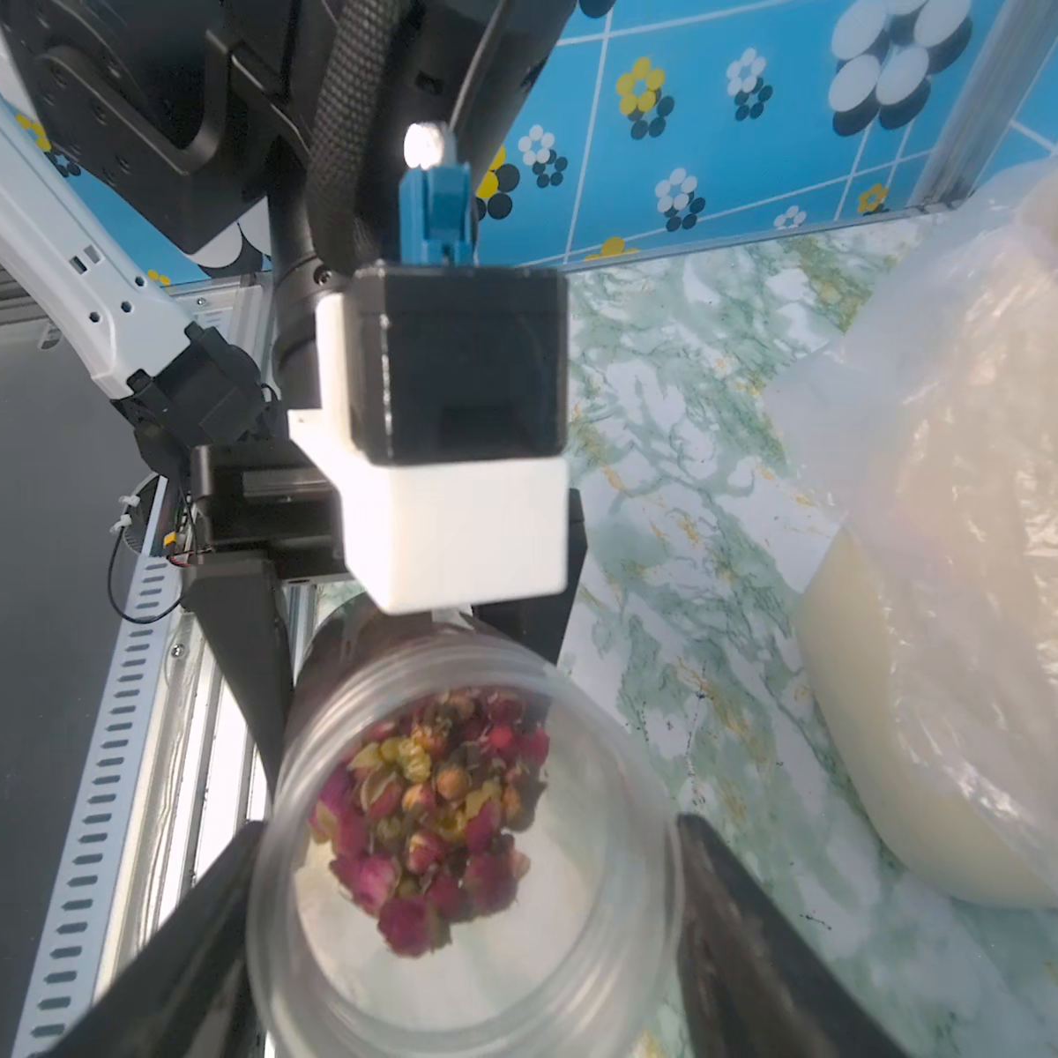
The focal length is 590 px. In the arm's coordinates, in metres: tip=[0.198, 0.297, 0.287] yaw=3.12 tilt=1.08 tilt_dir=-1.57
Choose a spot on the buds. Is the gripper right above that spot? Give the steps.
Buds: at (429, 823)
Where the gripper would land: (475, 934)
Error right in the image ~ -0.006 m
Error up in the image ~ 0.009 m
Image right, in the arm's axes = (cos(yaw), sin(yaw)) = (cos(3.12), sin(3.12)) = (-1.000, 0.022)
Image up, in the arm's axes = (-sin(yaw), cos(yaw)) = (-0.022, -1.000)
Move = error right * image right + error up * image up = -0.006 * (-1.000, 0.022) + 0.009 * (-0.022, -1.000) = (0.006, -0.009) m
New position = tip + move = (0.198, 0.297) + (0.006, -0.009) = (0.204, 0.288) m
Distance to move = sqrt(0.006**2 + (-0.009)**2) = 0.011 m
Lined up (within 0.02 m)? 0.011 < 0.02, so yes
